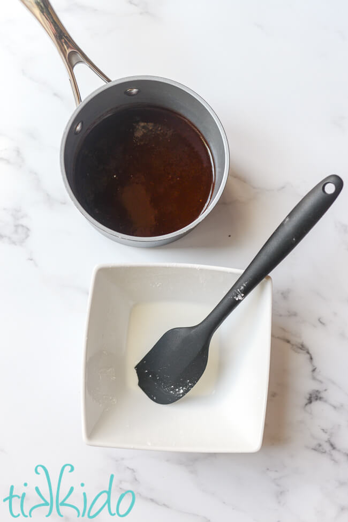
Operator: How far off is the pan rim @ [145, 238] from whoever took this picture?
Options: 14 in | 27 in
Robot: 27 in
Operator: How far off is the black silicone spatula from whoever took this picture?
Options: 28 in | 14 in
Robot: 28 in
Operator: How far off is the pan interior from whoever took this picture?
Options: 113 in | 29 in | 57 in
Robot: 29 in
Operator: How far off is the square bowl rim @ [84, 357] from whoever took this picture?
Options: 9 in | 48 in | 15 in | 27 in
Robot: 27 in
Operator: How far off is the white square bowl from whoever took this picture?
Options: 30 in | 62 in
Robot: 30 in
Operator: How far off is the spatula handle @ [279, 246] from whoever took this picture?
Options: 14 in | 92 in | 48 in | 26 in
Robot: 26 in
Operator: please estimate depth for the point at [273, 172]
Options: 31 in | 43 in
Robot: 31 in
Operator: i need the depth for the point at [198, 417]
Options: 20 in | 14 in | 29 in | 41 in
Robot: 29 in
